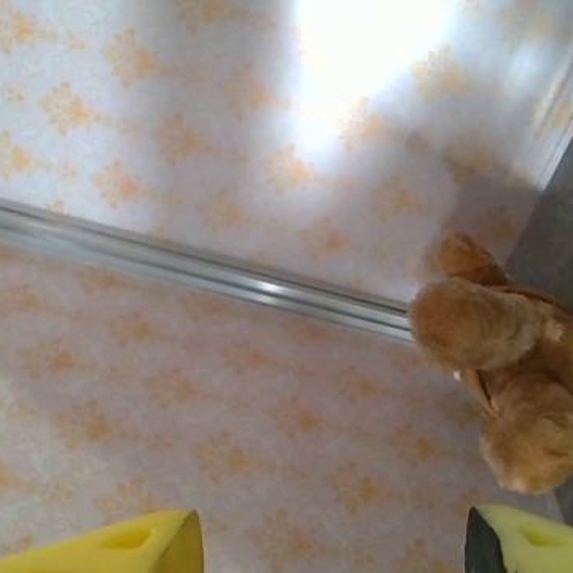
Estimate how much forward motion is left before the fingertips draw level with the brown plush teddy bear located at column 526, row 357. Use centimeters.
35.3 centimeters
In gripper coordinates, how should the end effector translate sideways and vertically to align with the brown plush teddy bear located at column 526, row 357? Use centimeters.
15.4 centimeters to the right and 17.4 centimeters down
